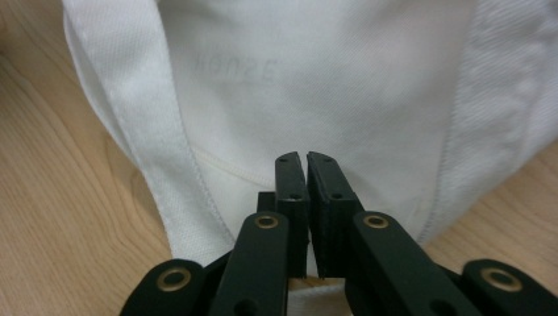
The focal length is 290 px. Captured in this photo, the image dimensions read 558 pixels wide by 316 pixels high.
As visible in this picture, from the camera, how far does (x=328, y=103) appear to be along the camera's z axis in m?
0.116

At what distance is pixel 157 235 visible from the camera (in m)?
0.113

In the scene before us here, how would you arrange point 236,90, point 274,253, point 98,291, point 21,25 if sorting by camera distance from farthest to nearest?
point 21,25 > point 236,90 > point 98,291 > point 274,253

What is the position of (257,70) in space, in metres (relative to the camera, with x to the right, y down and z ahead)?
(-0.009, -0.039, 0.127)

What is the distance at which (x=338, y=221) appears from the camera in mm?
74

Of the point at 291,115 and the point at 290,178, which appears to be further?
the point at 291,115

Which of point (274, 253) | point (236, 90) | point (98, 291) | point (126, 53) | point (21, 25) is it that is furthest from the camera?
point (21, 25)

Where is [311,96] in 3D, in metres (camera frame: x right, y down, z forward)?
(0.013, -0.025, 0.118)

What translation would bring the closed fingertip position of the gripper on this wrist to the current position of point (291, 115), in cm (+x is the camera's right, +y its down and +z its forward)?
(-0.3, -2.4, 0.9)

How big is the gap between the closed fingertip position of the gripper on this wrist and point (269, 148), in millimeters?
21

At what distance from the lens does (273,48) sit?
123mm

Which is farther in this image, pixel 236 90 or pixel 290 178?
pixel 236 90

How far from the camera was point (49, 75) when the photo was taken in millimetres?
168

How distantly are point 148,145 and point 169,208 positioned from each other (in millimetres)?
20

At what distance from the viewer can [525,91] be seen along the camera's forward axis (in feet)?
0.247

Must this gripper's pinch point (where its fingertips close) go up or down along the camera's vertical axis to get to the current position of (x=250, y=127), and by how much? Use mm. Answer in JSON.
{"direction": "up", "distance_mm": 20}

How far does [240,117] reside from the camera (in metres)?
0.131

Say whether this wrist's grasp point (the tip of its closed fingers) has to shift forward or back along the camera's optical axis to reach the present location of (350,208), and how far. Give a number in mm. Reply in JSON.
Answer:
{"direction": "back", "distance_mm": 39}

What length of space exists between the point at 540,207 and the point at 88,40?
175 mm

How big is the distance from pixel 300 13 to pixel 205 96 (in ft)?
0.192

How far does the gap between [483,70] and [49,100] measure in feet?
0.646

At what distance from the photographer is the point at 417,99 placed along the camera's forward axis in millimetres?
111

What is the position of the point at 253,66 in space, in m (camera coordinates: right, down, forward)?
(-0.011, -0.041, 0.128)

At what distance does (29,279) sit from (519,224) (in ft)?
0.618

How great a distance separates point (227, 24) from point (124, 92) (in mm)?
74

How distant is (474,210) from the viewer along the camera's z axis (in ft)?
0.385

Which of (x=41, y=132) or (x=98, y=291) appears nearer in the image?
(x=98, y=291)
